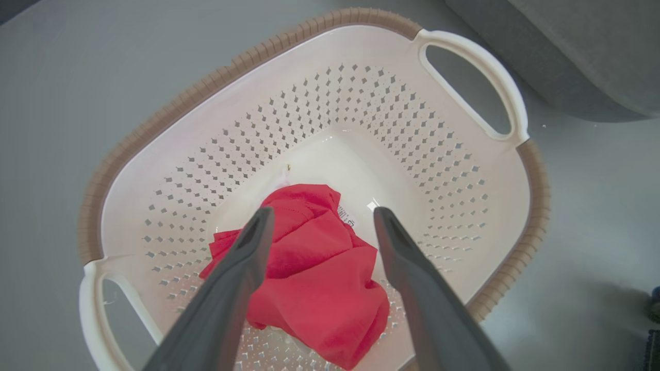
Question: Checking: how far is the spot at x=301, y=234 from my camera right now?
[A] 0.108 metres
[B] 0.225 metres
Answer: B

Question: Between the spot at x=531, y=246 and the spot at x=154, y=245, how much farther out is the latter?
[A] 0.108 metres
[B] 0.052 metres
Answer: B

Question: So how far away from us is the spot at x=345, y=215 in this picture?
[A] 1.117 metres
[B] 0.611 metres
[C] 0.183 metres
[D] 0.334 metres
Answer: D

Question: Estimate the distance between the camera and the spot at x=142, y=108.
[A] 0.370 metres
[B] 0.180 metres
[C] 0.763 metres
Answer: A

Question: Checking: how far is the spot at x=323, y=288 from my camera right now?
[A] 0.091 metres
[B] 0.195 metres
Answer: B

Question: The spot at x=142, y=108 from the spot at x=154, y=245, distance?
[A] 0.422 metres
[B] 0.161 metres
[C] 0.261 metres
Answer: C

